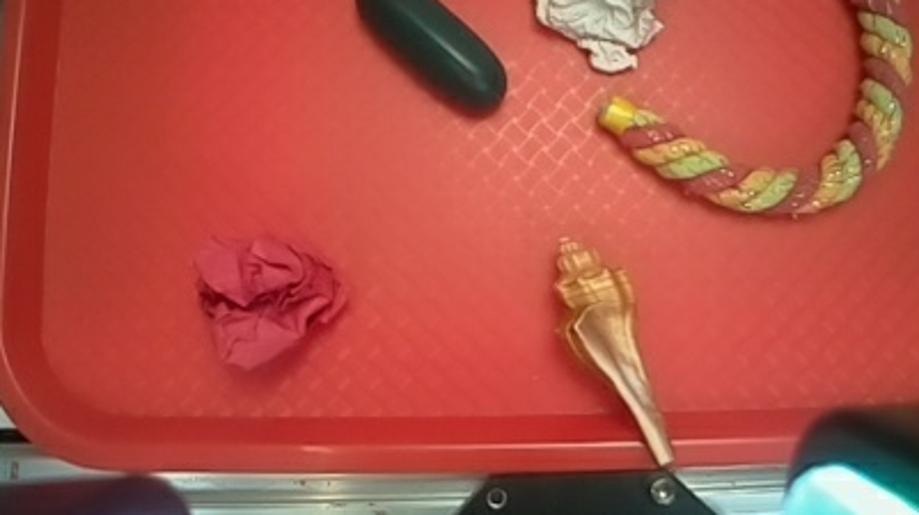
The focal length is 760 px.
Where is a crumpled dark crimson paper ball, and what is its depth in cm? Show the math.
Pixel: (266, 298)
Endpoints: (204, 315), (335, 273)
Size in pixels = √((335 − 204)² + (315 − 273)²) = 138 px
True size ≈ 4.7 cm
Depth = focal length × true size ÷ size in pixels = 760 × 4.7 ÷ 138 = 25.9 cm
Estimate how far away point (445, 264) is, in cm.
28.8
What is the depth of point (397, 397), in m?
0.282
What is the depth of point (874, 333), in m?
0.282
